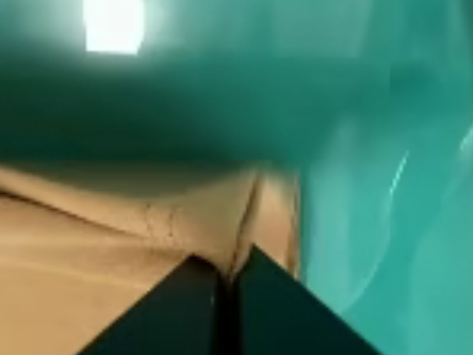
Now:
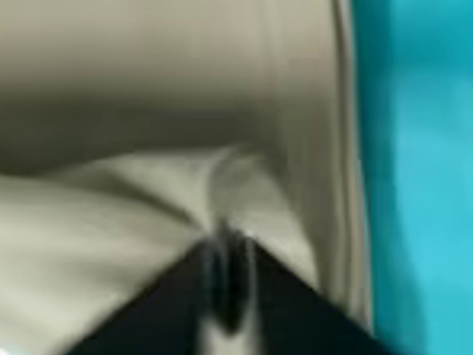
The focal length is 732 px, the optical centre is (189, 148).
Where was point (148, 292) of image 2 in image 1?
on the gripper
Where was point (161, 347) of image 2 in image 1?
on the gripper
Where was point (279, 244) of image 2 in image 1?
[201, 231]
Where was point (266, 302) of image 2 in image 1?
on the gripper
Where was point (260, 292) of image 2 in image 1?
on the gripper
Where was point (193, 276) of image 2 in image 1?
on the gripper
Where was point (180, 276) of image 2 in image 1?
on the gripper
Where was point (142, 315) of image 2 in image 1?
on the gripper
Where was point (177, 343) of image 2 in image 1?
on the gripper
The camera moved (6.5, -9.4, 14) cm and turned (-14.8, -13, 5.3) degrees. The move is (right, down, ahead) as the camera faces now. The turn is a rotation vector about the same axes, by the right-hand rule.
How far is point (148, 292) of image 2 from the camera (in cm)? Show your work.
Same point in image 1: it moves with the camera, so can't triangulate
Depth by eye ≈ 13.4 cm
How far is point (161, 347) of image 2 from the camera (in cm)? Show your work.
Same point in image 1: it moves with the camera, so can't triangulate
Depth by eye ≈ 11.2 cm
